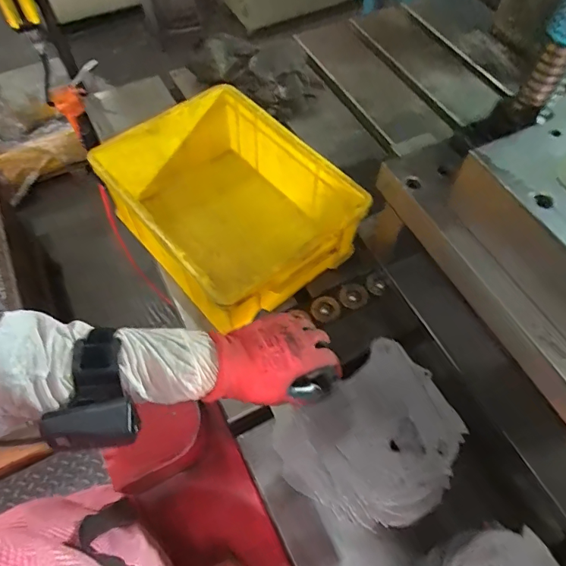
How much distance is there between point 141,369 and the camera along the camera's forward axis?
353 millimetres

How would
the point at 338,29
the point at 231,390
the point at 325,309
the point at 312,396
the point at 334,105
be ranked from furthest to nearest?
the point at 338,29, the point at 334,105, the point at 325,309, the point at 312,396, the point at 231,390

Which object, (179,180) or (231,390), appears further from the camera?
(179,180)

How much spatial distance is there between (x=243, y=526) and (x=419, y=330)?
36.7cm

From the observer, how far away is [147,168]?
2.464 feet

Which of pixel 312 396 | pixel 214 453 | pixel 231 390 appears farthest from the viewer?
pixel 214 453

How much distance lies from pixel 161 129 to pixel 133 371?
0.473 meters

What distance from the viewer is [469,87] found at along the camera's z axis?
991 millimetres

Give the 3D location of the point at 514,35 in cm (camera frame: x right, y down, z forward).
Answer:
(52.9, -56.5, 103.2)

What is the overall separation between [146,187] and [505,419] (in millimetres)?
668

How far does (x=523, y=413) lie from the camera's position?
56.9 centimetres

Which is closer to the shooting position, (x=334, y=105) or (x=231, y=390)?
(x=231, y=390)

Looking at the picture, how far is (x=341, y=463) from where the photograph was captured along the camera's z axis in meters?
0.452

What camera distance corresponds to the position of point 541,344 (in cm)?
44.7

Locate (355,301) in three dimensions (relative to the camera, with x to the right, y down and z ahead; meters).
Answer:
(0.112, 0.029, 0.678)

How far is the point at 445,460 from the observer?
16.82 inches

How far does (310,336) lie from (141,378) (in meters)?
0.156

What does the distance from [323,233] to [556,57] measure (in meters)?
0.310

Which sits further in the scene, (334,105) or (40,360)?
(334,105)

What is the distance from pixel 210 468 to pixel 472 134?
53.4 centimetres

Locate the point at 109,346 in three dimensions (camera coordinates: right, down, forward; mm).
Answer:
(-143, 52, 355)

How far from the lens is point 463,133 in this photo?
556 mm

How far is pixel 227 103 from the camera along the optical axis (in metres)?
0.744
